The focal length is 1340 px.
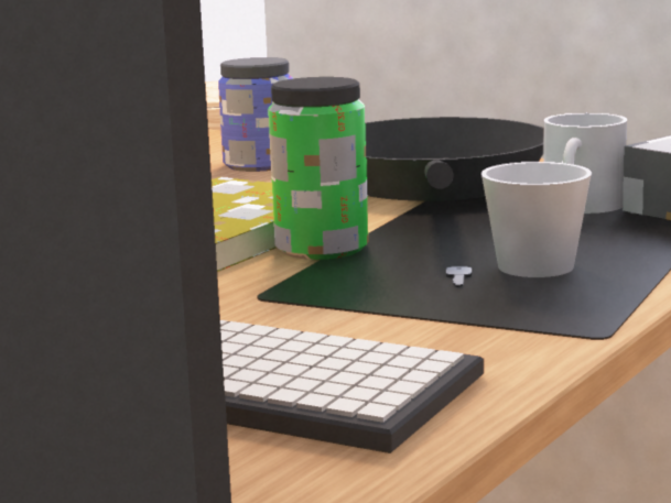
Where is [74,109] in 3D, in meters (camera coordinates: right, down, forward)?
(-0.095, -0.052, 0.488)

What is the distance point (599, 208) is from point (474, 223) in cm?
11.9

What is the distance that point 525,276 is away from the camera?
3.374 feet

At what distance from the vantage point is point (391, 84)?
1797 mm

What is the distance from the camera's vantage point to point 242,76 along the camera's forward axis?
4.705 feet

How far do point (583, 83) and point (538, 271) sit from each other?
0.67 metres

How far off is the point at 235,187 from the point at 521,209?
1.167 ft

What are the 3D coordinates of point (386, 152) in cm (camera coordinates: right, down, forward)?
(5.5, -10.8, 146.0)

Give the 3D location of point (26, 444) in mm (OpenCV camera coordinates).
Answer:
(-126, 79, 549)

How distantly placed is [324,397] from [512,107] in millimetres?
1010

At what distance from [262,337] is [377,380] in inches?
4.53

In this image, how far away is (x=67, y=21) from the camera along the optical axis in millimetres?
480

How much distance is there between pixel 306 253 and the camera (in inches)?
43.01

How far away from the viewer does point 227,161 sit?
4.826ft

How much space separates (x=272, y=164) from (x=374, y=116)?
0.74 m

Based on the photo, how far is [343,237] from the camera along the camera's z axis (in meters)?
1.09

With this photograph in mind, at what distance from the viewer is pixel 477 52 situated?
171.4 cm

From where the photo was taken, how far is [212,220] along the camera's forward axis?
489 millimetres
